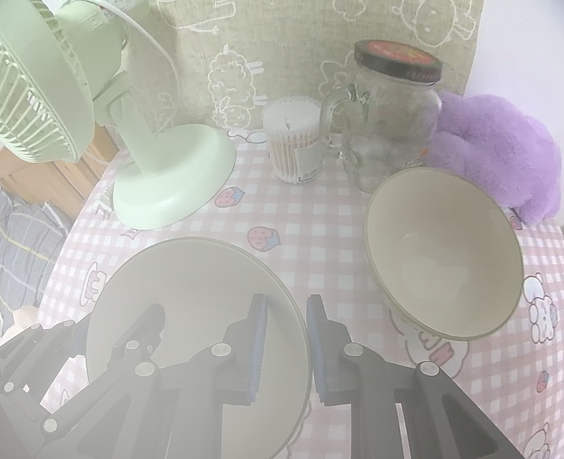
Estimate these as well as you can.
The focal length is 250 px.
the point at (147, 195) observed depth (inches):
9.8
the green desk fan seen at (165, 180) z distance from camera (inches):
10.1
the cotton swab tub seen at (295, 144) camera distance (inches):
8.4
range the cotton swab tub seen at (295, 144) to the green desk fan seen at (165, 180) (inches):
5.9
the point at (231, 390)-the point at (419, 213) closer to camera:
point at (231, 390)
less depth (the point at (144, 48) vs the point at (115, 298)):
point at (115, 298)
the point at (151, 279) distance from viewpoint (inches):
5.2
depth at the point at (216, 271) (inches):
5.2
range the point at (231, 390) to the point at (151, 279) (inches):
3.8
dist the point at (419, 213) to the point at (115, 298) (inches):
8.4
